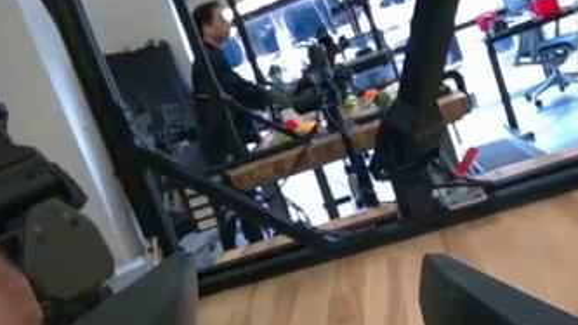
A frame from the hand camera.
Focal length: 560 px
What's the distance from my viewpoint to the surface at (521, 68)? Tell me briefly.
The camera is separated from the surface at (521, 68) by 3.96 meters.
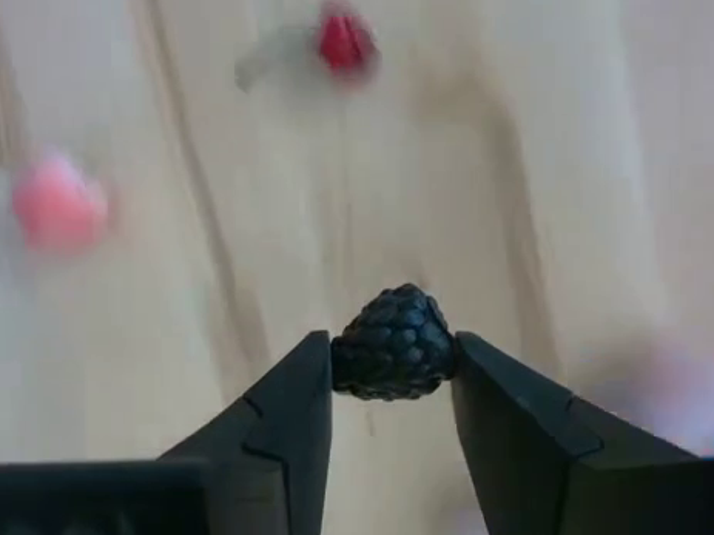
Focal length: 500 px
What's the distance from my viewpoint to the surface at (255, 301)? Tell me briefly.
The camera is separated from the surface at (255, 301) by 0.19 meters.
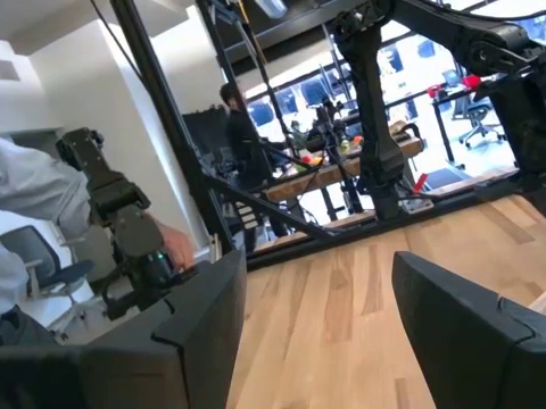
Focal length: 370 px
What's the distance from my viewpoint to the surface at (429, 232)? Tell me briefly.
The camera is separated from the surface at (429, 232) by 0.65 meters.
